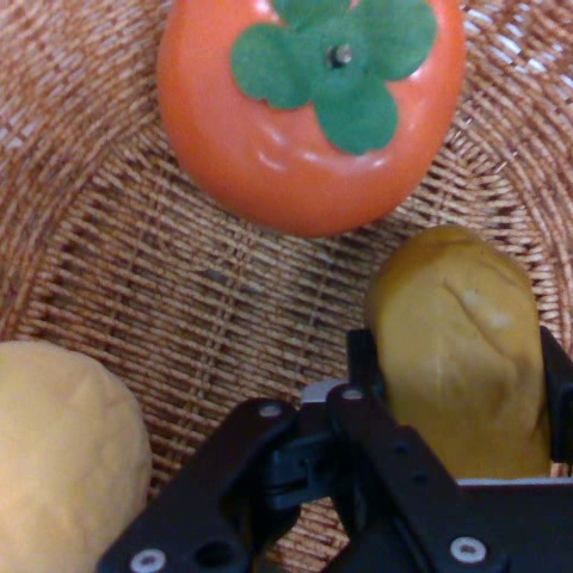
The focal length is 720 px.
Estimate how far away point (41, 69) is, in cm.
22.5
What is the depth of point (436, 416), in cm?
16.8
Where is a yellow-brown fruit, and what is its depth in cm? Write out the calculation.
Position in the image: (464, 357)
Edge pixels: (378, 363), (541, 346)
Size in the image = √((541 - 378)² + (363 - 346)²) = 164 px
True size ≈ 3.8 cm
Distance = focal length × true size / size in the image = 720 × 3.8 / 164 = 16.7 cm
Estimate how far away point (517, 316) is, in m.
0.171
